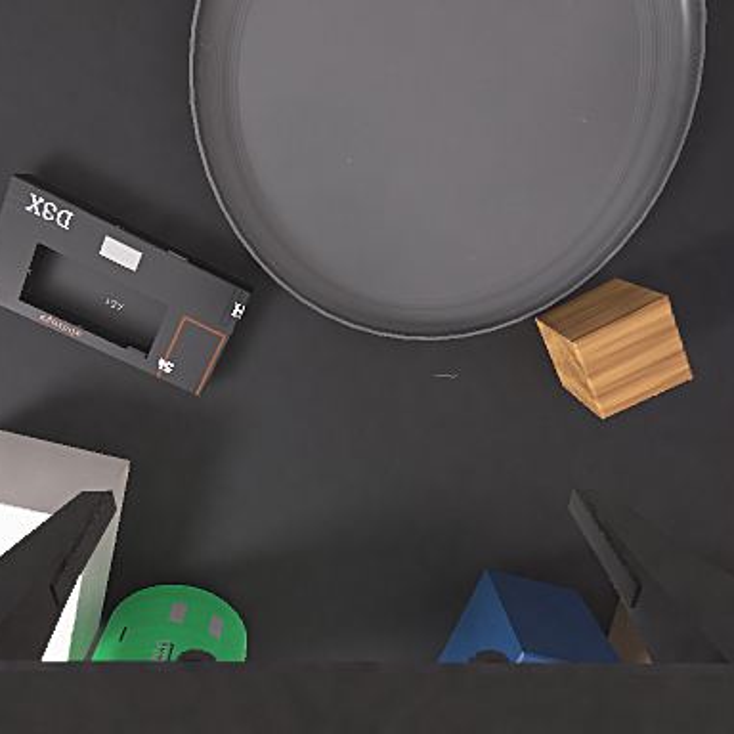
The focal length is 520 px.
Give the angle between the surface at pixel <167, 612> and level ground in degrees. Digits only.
90

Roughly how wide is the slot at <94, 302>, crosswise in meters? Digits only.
0.025

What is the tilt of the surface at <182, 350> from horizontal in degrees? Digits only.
0

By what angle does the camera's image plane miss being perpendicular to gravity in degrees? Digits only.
21

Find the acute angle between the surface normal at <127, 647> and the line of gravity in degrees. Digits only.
90

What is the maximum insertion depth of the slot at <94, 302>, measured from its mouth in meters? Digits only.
0.010

